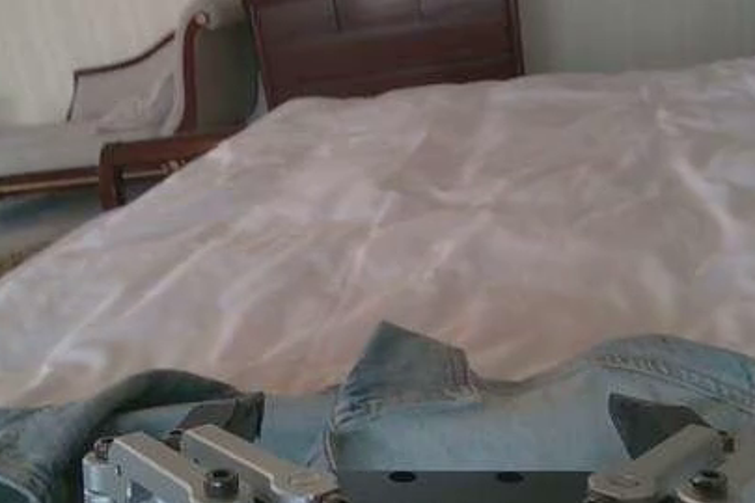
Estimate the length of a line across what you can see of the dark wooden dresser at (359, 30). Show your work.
Real size ≈ 110.5 cm
Edges: (256, 44), (516, 11)
Apparent size = √((516 - 256)² + (44 - 11)²) = 262 px
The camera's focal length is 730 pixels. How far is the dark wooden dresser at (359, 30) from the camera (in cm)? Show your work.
Distance from the camera = focal length × real size / apparent size = 730 × 110.5 / 262 = 307.9 cm
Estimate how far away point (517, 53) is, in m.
2.973
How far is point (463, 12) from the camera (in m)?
2.945
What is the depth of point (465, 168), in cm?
101.8
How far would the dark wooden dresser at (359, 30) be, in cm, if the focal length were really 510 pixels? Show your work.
Distance from the camera = focal length × real size / apparent size = 510 × 110.5 / 262 = 215.1 cm
